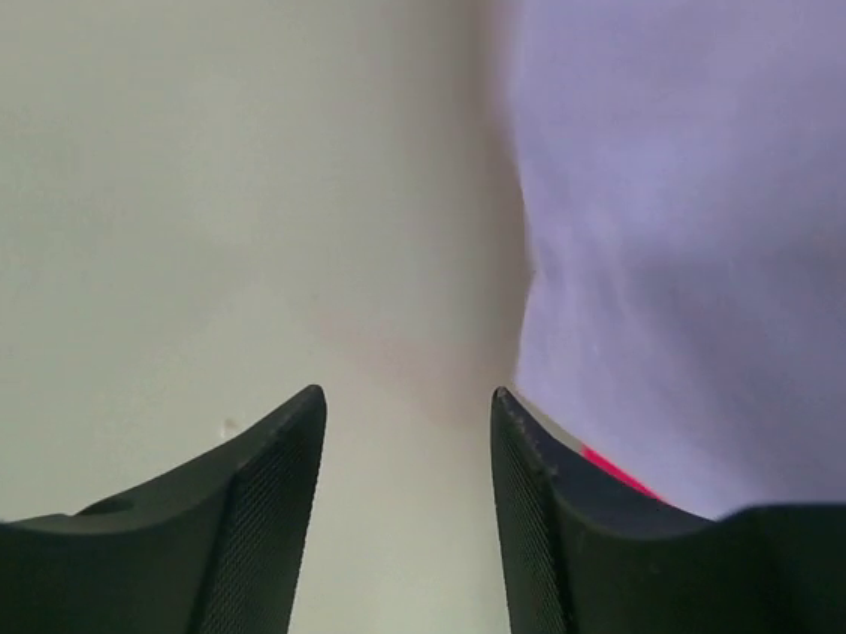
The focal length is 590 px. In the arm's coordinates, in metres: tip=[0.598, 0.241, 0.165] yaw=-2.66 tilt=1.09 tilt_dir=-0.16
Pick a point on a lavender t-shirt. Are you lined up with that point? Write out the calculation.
Lavender t-shirt: at (699, 185)
Going straight down, the gripper lands at: (647, 327)
Offset right in the picture: about 0.012 m
Offset up in the picture: about 0.047 m
Picture right, in the arm's axes = (cos(yaw), sin(yaw)) = (cos(-2.66), sin(-2.66)) = (-0.886, -0.463)
Picture up, in the arm's axes = (-sin(yaw), cos(yaw)) = (0.463, -0.886)
Move = offset right * picture right + offset up * picture up = 0.012 * (-0.886, -0.463) + 0.047 * (0.463, -0.886) = (0.011, -0.047) m
New position = tip + move = (0.598, 0.241) + (0.011, -0.047) = (0.609, 0.194) m
Length of the move = sqrt(0.011^2 + (-0.047)^2) = 0.048 m
Lined up (within 0.02 m)? 0.048 >= 0.02, so no
